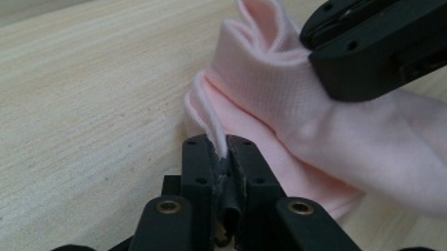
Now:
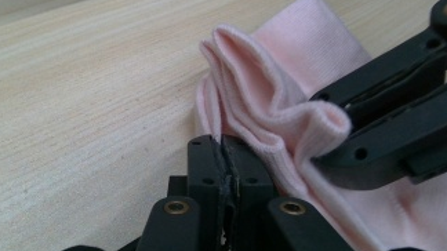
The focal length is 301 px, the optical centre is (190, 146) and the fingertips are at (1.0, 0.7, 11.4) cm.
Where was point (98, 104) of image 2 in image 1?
[80, 120]
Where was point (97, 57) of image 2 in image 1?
[79, 69]
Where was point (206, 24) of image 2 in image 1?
[195, 32]
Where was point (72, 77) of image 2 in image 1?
[53, 91]
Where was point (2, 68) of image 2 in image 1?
out of view
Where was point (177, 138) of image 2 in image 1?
[164, 156]
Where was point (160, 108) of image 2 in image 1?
[147, 124]
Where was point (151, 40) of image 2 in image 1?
[137, 50]
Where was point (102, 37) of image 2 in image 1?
[86, 48]
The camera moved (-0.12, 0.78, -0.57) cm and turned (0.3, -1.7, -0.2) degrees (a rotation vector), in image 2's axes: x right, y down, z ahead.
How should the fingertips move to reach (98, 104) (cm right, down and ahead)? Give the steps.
Match in image 1: (80, 120)
Lens distortion: small
With the camera's turn undone = (80, 120) rotated by (-0.3, 1.7, 0.2) degrees = (90, 121)
Disparity in y = 121 - 104 = 17 px
Pixels from centre = 121 - 146 = -25 px
Depth = (focal length * move down - pixels from centre * move ahead) / disparity = (301 * 0.78 - (-25) * (-0.57)) / 17 = (234.78 - 14.25) / 17 = 220.53 / 17 = 13.0 cm
Right of the camera = (x - centre x) * depth / focal length = (98 - 190) * 13.0 / 301 = -4.0 cm
Down from the camera = (y - centre y) * depth / focal length = (104 - 146) * 13.0 / 301 = -1.8 cm
Offset = (right, down, depth) - fingertips = (-4.0, -1.8, 13.0) - (1.0, 0.7, 11.4) = (-5.0, -2.5, 1.6) cm
Between the fingers? no
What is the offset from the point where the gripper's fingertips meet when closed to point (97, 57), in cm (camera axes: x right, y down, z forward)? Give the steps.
Match in image 1: (79, 69)
Lens distortion: small
With the camera's turn undone = (79, 69) rotated by (-0.3, 1.7, 0.2) degrees = (89, 71)
Disparity in y = 71 - 57 = 14 px
Pixels from centre = 71 - 146 = -75 px
Depth = (focal length * move down - pixels from centre * move ahead) / disparity = (301 * 0.78 - (-75) * (-0.57)) / 14 = (234.78 - 42.75) / 14 = 192.03 / 14 = 13.7 cm
Right of the camera = (x - centre x) * depth / focal length = (97 - 190) * 13.7 / 301 = -4.2 cm
Down from the camera = (y - centre y) * depth / focal length = (57 - 146) * 13.7 / 301 = -4.1 cm
Offset = (right, down, depth) - fingertips = (-4.2, -4.1, 13.7) - (1.0, 0.7, 11.4) = (-5.2, -4.8, 2.3) cm
Between the fingers? no
